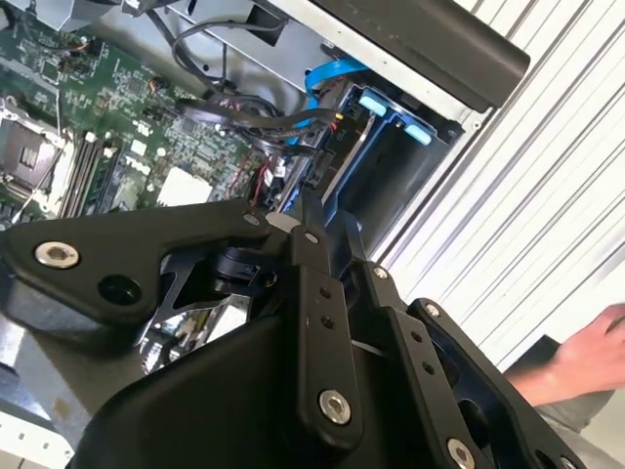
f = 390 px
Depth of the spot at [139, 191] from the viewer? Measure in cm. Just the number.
40
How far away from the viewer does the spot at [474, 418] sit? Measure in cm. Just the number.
9
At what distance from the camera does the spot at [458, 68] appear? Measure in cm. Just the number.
20
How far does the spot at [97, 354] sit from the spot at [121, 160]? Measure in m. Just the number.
0.37
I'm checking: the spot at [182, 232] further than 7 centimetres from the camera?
yes
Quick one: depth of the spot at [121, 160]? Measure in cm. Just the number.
39
